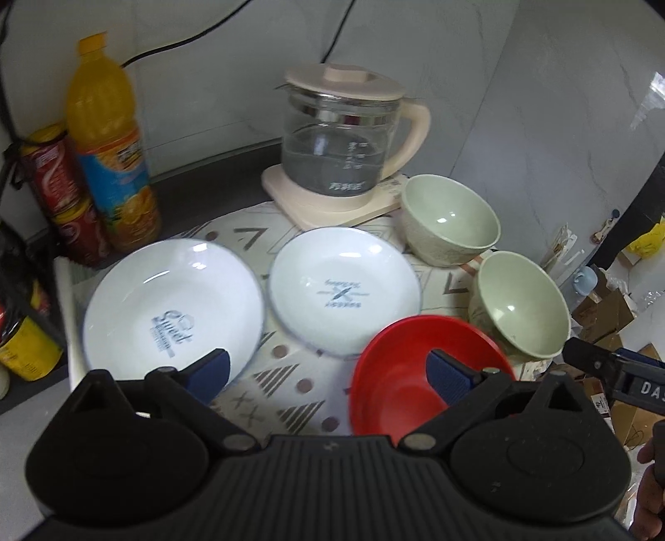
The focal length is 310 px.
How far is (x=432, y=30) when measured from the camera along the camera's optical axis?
1.551 feet

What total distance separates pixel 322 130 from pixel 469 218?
0.26 metres

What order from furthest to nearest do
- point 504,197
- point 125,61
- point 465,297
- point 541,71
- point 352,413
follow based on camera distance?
point 504,197
point 541,71
point 465,297
point 125,61
point 352,413

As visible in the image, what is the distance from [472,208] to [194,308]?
1.351ft

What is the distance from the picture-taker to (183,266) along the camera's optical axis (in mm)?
334

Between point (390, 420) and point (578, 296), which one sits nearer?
point (390, 420)

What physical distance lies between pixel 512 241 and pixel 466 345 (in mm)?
881

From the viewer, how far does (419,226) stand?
0.36 meters

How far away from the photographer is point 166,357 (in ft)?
0.93

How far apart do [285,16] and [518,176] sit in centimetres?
85.8

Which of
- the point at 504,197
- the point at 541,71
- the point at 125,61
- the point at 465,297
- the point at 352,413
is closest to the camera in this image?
the point at 352,413

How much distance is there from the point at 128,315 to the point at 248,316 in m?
0.14

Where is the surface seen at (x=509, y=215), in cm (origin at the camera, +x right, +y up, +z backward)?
(62.6, 21.7, -93.0)

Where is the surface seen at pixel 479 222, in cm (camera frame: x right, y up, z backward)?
(22.7, 8.4, -42.4)

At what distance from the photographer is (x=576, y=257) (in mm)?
625

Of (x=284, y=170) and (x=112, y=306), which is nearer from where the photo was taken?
(x=112, y=306)

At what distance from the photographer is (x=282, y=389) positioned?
0.29m

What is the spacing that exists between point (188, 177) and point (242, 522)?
46.0 cm

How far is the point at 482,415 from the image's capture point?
0.231 ft

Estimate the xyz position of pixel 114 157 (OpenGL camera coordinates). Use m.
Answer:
(-0.224, 0.125, -0.247)

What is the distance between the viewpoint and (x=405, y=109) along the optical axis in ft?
1.21

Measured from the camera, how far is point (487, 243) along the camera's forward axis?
389 mm

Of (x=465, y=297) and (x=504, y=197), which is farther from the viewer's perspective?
(x=504, y=197)
